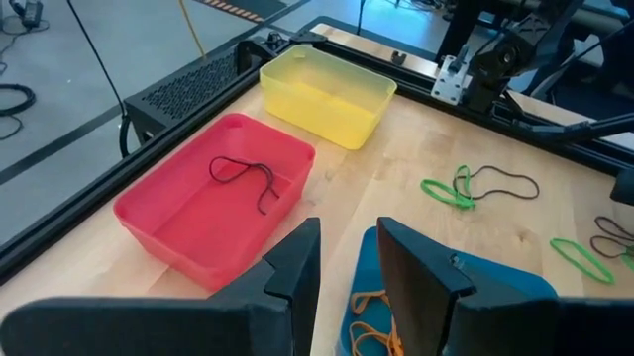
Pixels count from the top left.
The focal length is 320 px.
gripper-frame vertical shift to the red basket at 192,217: Down: 11 cm
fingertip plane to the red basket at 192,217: 23 cm
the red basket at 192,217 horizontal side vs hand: Left
